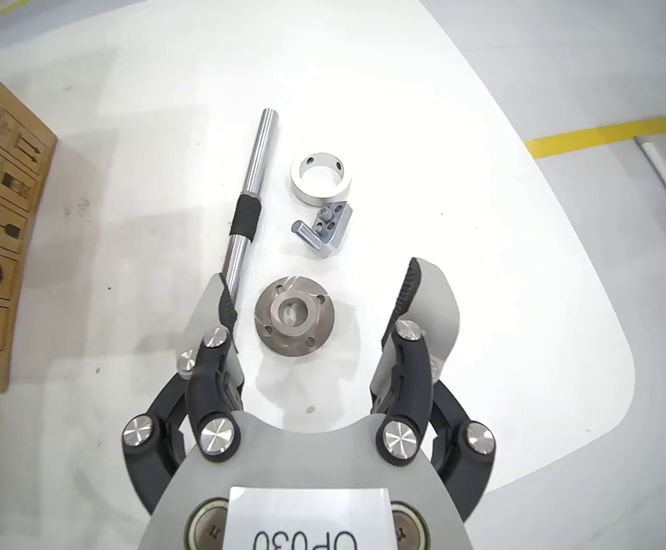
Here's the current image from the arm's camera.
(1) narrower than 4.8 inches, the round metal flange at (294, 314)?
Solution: yes
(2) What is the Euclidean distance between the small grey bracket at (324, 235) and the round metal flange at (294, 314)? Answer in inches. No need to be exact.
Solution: around 2 inches
